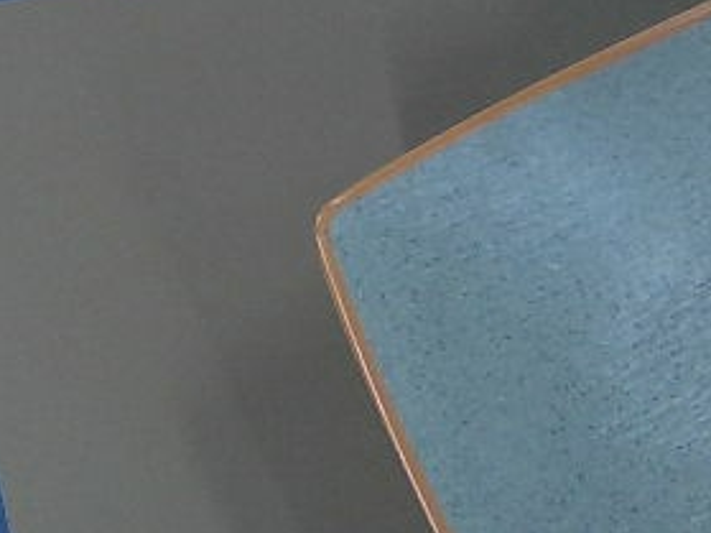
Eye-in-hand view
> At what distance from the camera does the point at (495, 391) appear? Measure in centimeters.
About 34.0 cm from the camera.
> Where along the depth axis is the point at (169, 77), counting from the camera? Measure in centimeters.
Roughly 37.7 cm.
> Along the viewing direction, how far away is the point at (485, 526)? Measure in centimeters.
Close to 34.2 cm.
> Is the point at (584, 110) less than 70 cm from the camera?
Yes
